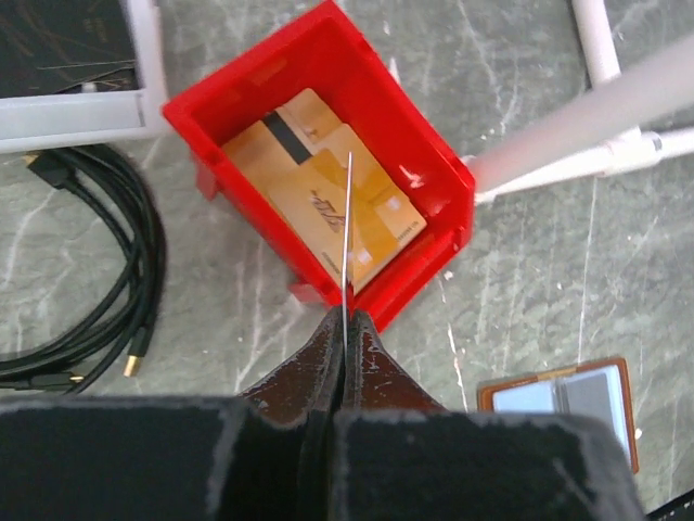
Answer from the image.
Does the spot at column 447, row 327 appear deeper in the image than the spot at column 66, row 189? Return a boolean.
true
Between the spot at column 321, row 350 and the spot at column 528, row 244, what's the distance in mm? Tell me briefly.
Looks like 332 millimetres.
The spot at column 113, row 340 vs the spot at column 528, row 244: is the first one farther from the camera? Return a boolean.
false
